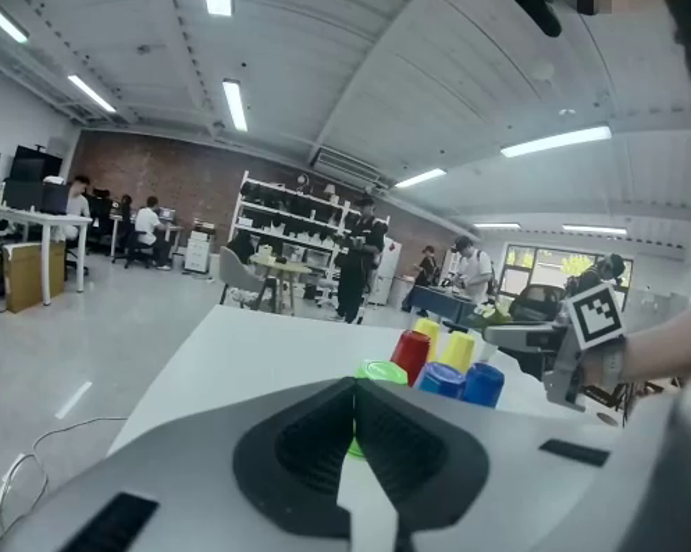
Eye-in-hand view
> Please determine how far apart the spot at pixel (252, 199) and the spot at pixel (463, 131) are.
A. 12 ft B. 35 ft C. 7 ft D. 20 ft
A. 12 ft
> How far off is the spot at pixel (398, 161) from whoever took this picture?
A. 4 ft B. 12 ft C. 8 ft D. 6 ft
B. 12 ft
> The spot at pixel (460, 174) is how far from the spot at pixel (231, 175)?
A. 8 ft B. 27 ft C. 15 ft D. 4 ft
C. 15 ft
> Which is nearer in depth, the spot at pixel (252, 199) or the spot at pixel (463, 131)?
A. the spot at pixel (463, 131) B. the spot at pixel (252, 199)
A. the spot at pixel (463, 131)
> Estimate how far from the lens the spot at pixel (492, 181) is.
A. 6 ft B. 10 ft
B. 10 ft
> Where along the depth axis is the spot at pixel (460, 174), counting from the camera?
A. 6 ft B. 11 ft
B. 11 ft
